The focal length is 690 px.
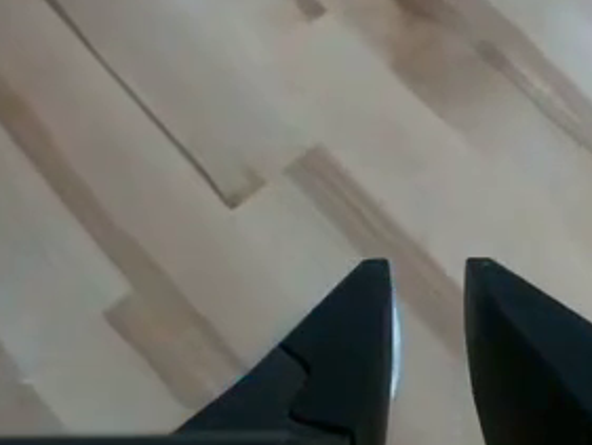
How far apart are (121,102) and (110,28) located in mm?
35

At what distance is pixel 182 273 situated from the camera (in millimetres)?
253

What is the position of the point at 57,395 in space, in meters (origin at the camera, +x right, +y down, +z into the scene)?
(-0.077, 0.056, 0.240)

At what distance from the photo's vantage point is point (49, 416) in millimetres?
237

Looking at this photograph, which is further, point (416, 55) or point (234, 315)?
point (416, 55)

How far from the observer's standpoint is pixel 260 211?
0.261m

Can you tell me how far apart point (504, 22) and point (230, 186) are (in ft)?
0.458

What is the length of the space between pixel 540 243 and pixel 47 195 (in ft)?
0.607

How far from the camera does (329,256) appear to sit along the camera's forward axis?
0.838 ft

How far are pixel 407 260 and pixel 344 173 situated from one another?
0.041 metres

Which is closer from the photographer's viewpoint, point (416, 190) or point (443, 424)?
point (443, 424)

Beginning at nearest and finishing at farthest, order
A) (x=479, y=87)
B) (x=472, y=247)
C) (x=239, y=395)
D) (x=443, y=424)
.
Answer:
(x=239, y=395) → (x=443, y=424) → (x=472, y=247) → (x=479, y=87)

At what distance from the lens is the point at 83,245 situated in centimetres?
25.6

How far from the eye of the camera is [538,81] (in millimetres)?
280

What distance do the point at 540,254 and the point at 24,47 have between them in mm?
218

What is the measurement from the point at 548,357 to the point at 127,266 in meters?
0.201

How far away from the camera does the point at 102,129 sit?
27.1 centimetres

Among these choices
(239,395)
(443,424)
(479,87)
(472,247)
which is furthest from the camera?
(479,87)

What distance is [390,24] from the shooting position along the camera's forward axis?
0.288 metres

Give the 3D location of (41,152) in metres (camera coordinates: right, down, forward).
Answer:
(-0.094, -0.026, 0.268)

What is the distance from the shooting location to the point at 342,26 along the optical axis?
0.287 meters

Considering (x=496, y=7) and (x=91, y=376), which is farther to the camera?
(x=496, y=7)

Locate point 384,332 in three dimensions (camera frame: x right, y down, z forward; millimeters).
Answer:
(10, 13, 80)
